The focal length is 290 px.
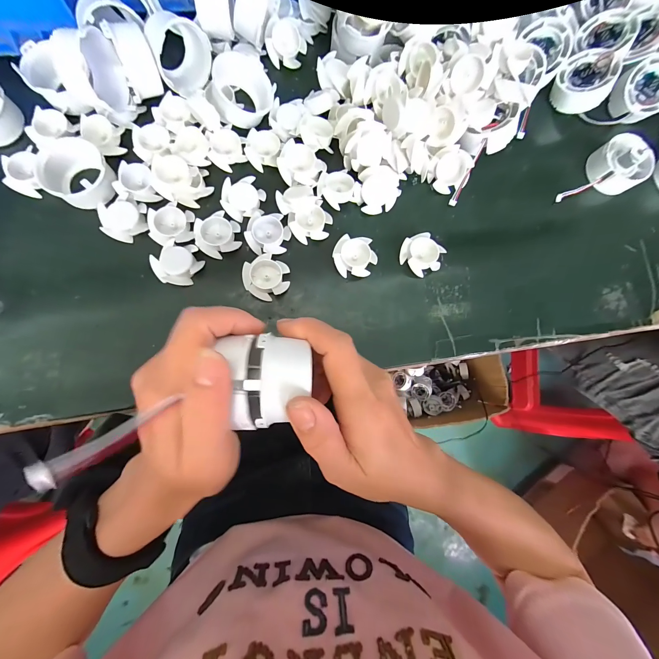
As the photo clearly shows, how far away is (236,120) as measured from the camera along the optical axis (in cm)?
27.9

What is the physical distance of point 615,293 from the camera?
30.1cm

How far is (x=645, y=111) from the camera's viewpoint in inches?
12.38

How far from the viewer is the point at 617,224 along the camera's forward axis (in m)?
0.305

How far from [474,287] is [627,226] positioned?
0.188 meters

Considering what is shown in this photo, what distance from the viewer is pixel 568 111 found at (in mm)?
319

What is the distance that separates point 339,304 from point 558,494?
1.047m

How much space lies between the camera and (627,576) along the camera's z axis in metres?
0.915

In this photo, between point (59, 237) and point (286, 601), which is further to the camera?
point (59, 237)

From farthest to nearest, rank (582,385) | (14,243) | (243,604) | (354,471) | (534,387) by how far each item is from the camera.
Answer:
(534,387), (582,385), (14,243), (243,604), (354,471)

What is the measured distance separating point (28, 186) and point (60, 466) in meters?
0.286

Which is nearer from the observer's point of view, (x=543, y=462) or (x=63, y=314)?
(x=63, y=314)

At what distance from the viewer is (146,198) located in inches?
10.30

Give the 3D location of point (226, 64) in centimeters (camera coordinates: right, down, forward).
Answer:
(-9.6, -24.7, 26.9)

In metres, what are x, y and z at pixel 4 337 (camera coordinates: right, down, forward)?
(-0.271, 0.007, 0.241)

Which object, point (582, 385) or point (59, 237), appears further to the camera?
point (582, 385)

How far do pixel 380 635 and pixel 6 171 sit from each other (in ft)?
1.514

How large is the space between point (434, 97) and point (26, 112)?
37.6 cm

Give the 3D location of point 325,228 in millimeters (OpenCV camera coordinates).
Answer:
(-4, -99, 283)

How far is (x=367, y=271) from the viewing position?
0.278 metres

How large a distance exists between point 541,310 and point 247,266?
29.2cm

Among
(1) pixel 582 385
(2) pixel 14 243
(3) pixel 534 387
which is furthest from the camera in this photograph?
(3) pixel 534 387

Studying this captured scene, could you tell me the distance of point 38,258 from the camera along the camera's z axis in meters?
0.248
